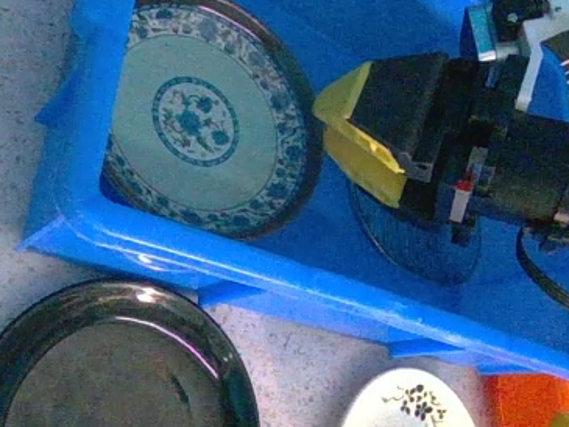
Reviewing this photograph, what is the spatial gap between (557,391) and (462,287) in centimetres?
15.2

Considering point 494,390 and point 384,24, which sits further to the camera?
point 494,390

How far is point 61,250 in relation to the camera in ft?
0.843

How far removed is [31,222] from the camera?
0.838 feet

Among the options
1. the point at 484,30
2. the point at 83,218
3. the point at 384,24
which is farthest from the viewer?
the point at 384,24

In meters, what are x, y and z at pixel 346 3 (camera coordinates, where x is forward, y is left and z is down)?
(0.421, -0.042, -0.143)

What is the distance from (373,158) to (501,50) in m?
0.087

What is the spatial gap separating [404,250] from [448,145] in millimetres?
148

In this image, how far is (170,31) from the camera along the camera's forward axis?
0.341 metres

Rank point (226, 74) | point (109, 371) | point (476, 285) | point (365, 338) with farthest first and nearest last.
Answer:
point (476, 285)
point (365, 338)
point (226, 74)
point (109, 371)

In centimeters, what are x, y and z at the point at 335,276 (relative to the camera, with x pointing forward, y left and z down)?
(26.1, -2.1, 2.7)

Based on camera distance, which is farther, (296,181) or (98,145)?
(296,181)

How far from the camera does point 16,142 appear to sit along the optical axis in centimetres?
28.2

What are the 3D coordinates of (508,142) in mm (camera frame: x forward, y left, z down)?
(297, -105, -33)

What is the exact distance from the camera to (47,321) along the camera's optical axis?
25.3cm

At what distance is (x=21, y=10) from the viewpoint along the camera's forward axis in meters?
0.301

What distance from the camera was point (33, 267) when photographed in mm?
273

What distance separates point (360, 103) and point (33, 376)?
20.2 centimetres

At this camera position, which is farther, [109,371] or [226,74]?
[226,74]

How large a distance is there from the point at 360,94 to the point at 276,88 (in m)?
0.085

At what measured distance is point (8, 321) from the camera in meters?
0.259

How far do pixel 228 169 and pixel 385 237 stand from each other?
0.443 ft

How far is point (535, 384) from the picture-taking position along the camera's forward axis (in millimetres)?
522
